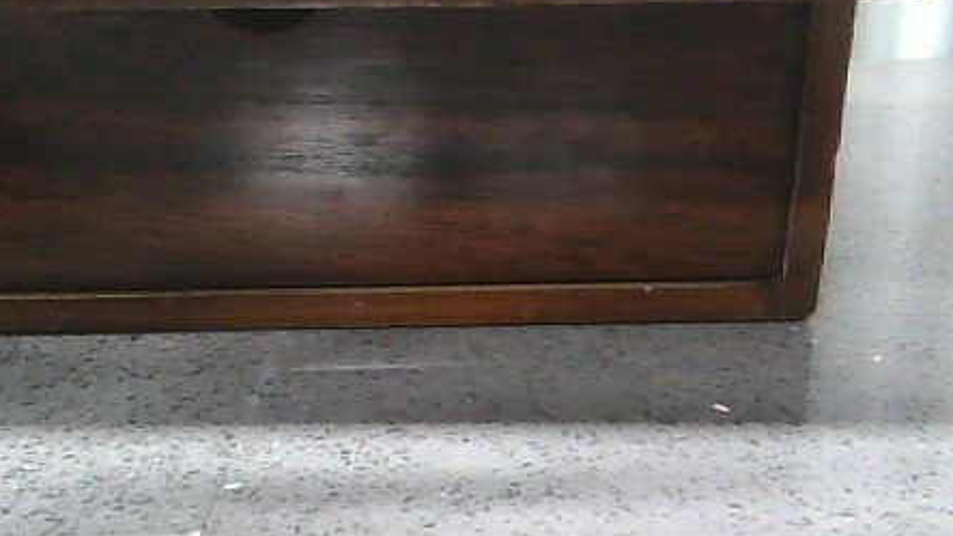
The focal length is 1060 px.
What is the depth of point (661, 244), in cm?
33.7
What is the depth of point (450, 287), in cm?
34.5
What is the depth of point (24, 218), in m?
0.333
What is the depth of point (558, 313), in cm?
34.6
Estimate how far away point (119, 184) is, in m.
0.328
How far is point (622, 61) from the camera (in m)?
0.317
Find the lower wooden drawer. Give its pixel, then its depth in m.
(573, 143), 0.325 m
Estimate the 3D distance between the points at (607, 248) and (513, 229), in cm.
3.1
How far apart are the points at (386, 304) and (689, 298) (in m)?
0.099
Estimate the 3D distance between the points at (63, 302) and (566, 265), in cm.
16.4
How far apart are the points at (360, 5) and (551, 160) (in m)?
0.116
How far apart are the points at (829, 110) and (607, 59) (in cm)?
7.0
